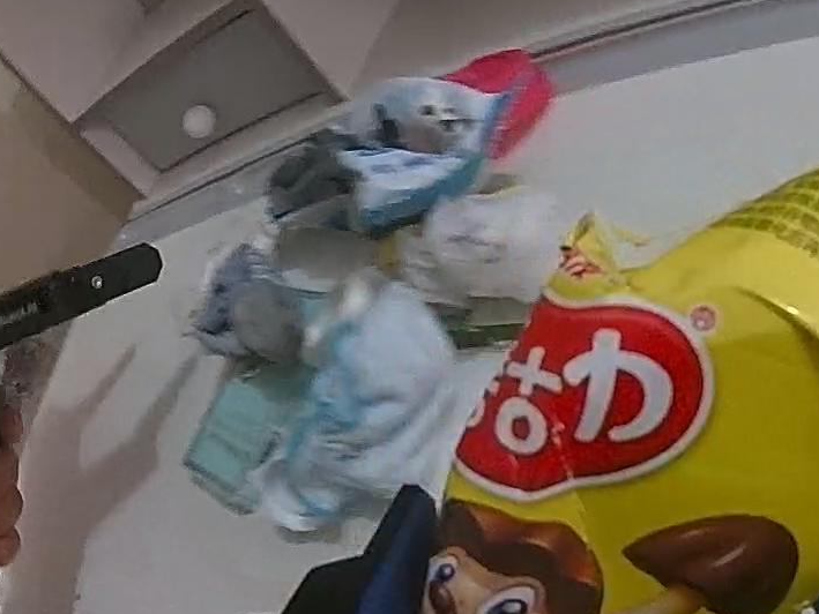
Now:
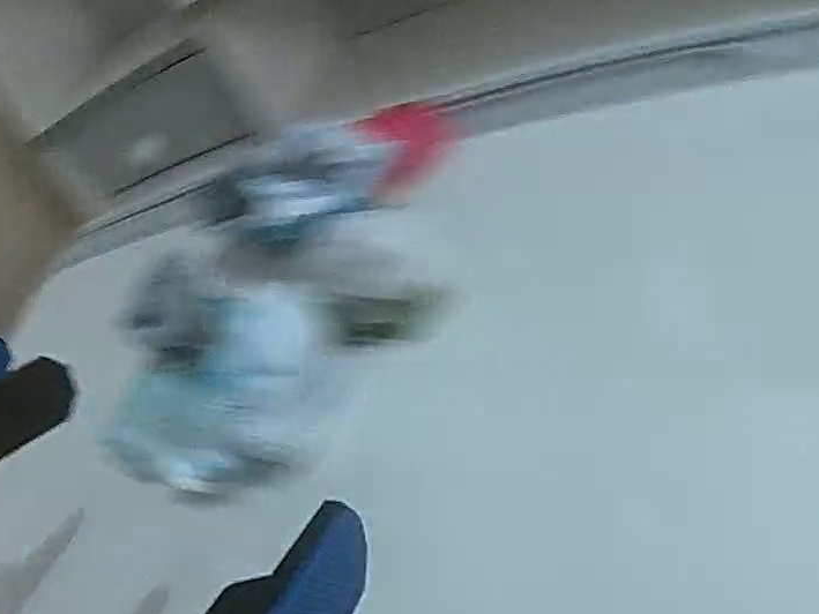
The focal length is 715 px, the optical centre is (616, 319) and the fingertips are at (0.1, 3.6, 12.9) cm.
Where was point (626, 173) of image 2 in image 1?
[762, 135]
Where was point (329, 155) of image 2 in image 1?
[441, 111]
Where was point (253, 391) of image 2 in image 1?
[365, 424]
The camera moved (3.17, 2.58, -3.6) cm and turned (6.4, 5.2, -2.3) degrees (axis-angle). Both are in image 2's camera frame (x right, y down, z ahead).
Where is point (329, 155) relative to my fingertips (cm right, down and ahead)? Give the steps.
In image 1: (441, 111)
Lens distortion: too large to triangulate
Depth by eye: about 29.7 cm
Right of the camera: about -12.9 cm
Down from the camera: about -7.4 cm
Offset = (right, down, depth) - fingertips = (-12.9, -7.4, 29.7) - (0.1, 3.6, 12.9) = (-13.0, -11.0, 16.8) cm
Between the fingers? no
